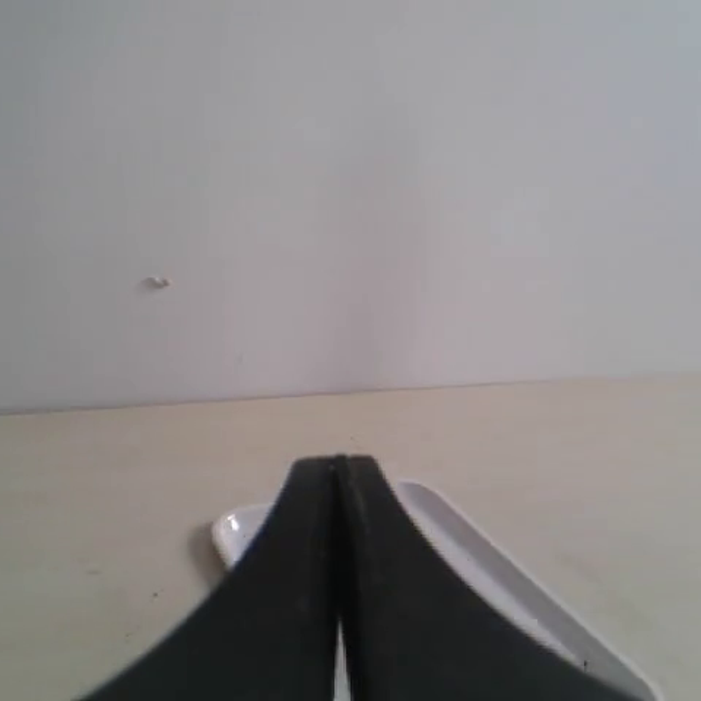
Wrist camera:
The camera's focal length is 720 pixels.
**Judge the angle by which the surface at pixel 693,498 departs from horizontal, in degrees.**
0

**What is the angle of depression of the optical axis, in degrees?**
21

